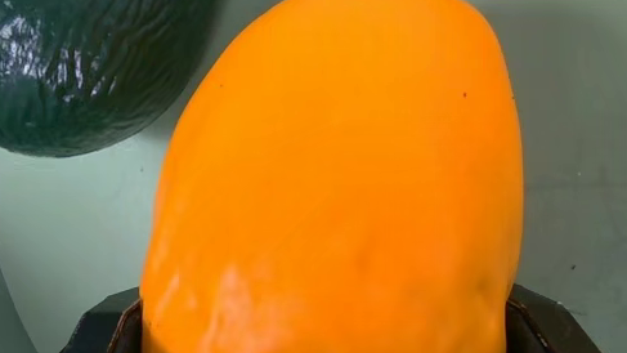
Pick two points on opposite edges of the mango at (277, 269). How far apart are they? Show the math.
Actual size ≈ 5.3 cm
Edge pixels: (144, 269), (515, 269)
Size in the image = 515 − 144 = 371 px
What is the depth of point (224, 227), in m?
0.07
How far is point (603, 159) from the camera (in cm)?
10.1
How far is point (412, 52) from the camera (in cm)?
6.7
